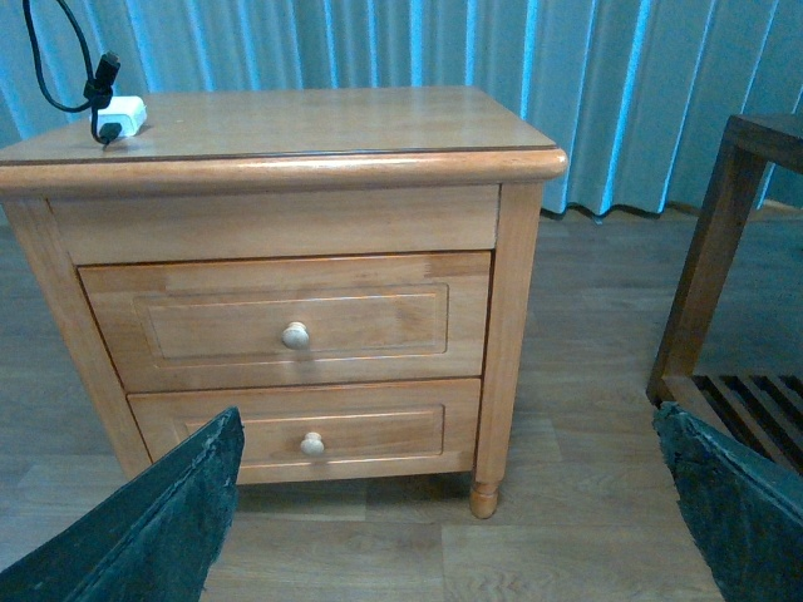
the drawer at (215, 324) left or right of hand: Left.
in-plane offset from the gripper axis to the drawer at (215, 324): Left by 18.9 centimetres, down by 18.3 centimetres.
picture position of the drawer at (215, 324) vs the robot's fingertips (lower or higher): Higher.
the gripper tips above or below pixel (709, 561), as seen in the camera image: Above.
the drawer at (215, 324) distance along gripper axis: 32.8 centimetres.
